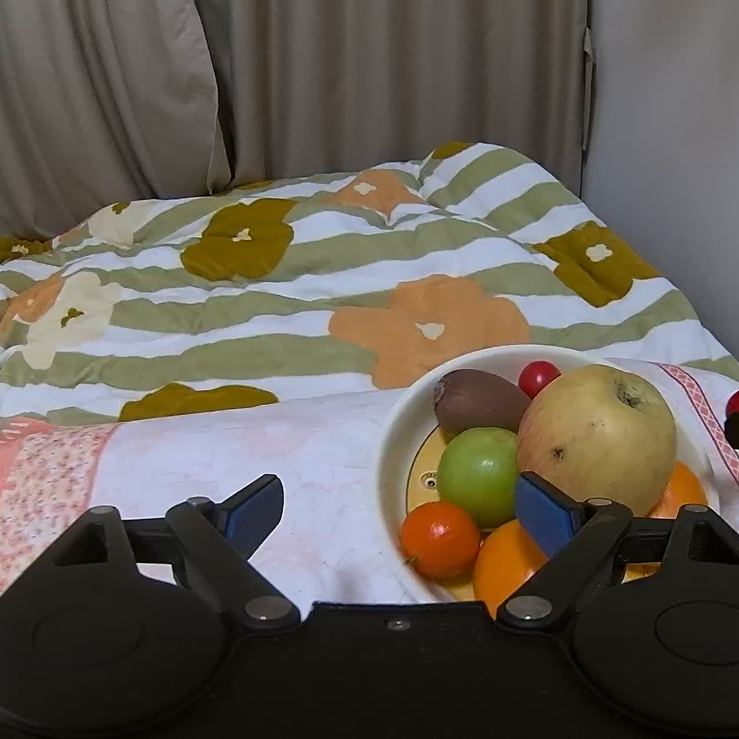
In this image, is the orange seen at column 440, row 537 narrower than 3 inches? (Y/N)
Y
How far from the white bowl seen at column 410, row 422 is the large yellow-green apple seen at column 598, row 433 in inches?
5.0 inches
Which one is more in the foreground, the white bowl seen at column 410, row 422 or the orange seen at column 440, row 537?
The orange
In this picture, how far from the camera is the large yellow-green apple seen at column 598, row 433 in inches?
6.1 inches
